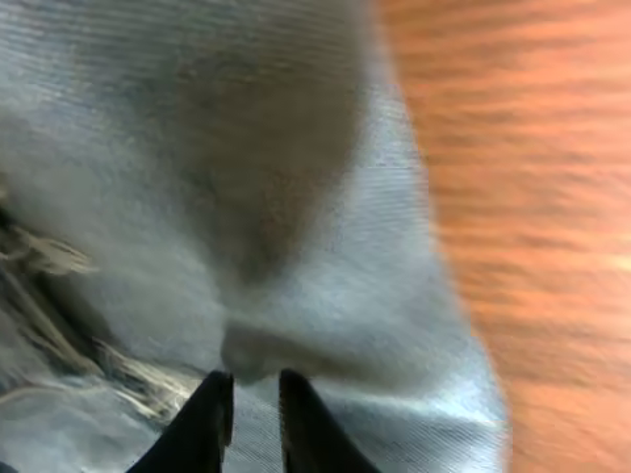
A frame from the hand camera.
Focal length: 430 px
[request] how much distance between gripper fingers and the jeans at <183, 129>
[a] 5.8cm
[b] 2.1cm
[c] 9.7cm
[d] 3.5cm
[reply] a
